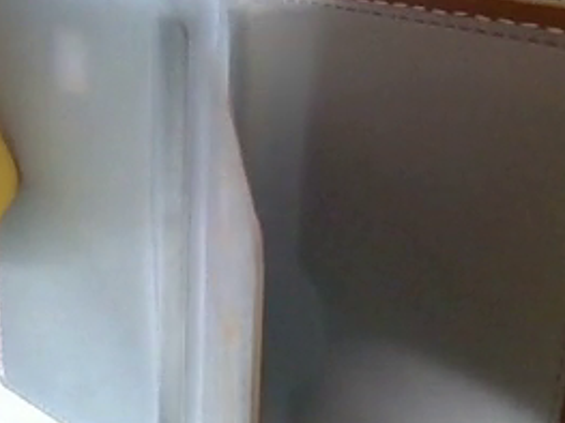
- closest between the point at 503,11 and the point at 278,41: The point at 503,11
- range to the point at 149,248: 14.8 centimeters
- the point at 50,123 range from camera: 15.9 centimeters
